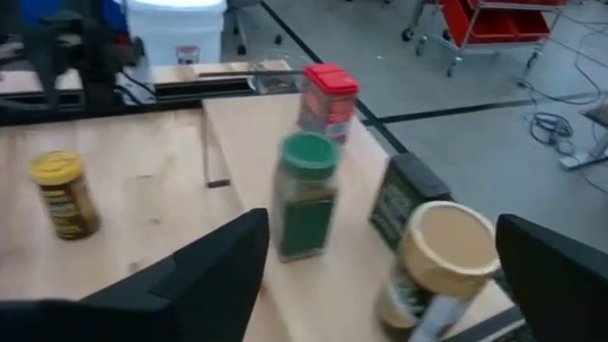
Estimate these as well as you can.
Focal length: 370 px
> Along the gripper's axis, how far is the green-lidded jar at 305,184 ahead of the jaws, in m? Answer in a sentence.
In the gripper's forward direction, the gap from the tips to the green-lidded jar at 305,184 measures 0.145 m.
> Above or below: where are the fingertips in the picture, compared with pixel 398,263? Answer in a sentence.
In the picture, the fingertips are above pixel 398,263.
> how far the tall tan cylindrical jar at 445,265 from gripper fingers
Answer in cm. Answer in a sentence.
The separation between the fingertips and the tall tan cylindrical jar at 445,265 measures 11.5 cm.
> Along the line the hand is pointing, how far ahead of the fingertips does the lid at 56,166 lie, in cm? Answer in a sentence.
The gripper's remaining advance to be level with the lid at 56,166 is 27.1 cm.
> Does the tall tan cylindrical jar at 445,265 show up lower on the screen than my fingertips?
Yep.
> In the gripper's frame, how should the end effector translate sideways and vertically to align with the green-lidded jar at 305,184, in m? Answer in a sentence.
In the end effector's frame, pointing the fingers straight at the green-lidded jar at 305,184 calls for a shift of 0.044 m to the left and 0.049 m down.
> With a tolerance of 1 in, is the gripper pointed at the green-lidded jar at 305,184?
Nope
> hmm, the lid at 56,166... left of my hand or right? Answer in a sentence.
To grasp the lid at 56,166, the jaws have to slide left.
